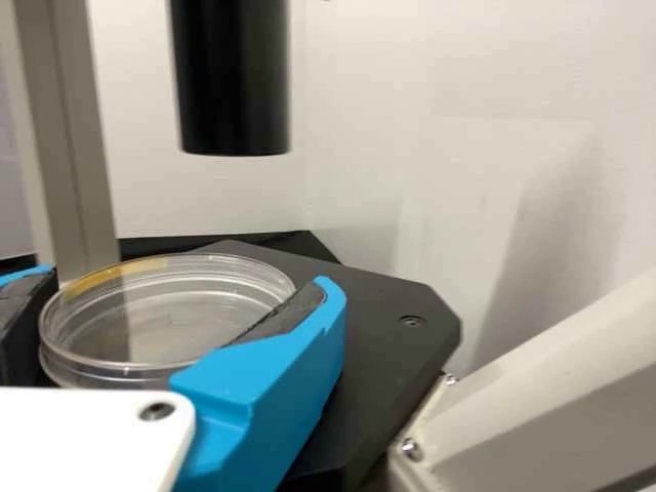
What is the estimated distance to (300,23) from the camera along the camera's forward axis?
975mm

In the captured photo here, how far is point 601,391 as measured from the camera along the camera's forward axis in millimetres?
115

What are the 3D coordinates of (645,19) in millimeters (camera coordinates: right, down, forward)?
(173, -123, 251)

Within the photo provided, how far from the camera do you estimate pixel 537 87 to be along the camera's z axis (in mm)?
335

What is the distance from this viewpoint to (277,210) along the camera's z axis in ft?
3.48

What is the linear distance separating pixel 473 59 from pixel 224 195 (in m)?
0.70

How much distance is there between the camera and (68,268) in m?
0.28

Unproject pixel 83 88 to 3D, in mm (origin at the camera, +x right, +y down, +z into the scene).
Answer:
(-138, -89, 263)

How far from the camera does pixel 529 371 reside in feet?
0.44

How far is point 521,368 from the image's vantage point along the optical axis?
13.7 centimetres

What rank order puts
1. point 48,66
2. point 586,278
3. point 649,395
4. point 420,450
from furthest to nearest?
point 586,278
point 48,66
point 420,450
point 649,395

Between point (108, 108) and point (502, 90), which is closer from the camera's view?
point (502, 90)

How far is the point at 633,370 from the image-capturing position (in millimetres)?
110

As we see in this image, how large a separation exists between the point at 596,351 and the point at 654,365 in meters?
0.01

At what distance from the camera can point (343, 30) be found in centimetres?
74.7

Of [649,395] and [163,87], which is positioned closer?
[649,395]

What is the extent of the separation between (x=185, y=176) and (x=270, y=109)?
85.3cm

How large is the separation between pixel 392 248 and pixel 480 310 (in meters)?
0.20

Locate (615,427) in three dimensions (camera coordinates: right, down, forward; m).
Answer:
(0.071, 0.045, 0.114)

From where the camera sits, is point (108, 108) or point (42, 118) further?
point (108, 108)

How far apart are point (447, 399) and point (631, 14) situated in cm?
24.5

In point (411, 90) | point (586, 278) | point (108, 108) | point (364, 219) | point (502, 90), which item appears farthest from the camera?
point (108, 108)

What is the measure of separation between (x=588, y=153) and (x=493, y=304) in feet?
0.51
